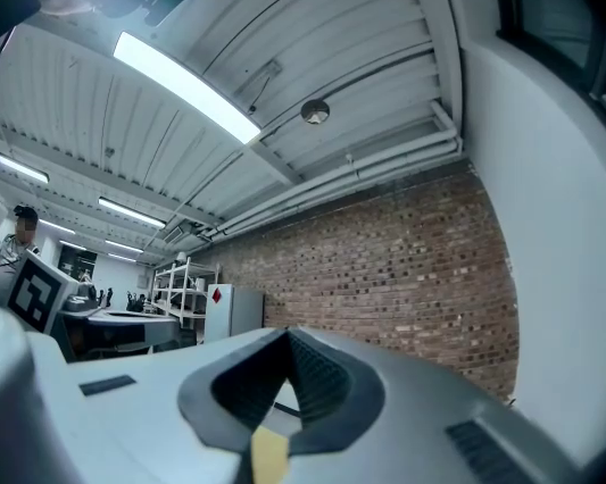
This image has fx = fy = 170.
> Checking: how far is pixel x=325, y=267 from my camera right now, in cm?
182
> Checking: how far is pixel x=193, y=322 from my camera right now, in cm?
312
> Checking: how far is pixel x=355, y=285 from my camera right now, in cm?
160
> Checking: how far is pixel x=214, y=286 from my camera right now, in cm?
184
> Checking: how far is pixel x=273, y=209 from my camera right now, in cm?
214
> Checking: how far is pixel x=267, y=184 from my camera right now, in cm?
225
